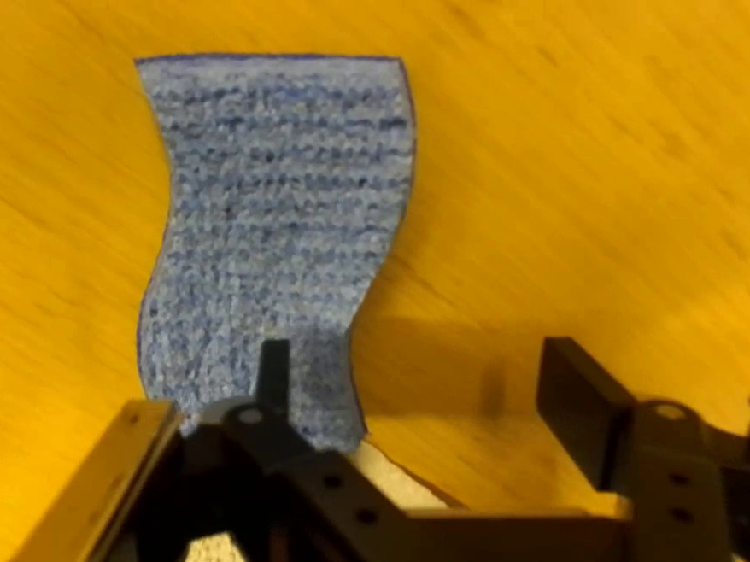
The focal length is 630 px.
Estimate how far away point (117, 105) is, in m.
0.168
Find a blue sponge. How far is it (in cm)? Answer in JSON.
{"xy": [286, 126], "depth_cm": 15.2}
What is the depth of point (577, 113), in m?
0.171
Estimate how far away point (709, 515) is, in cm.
8.9
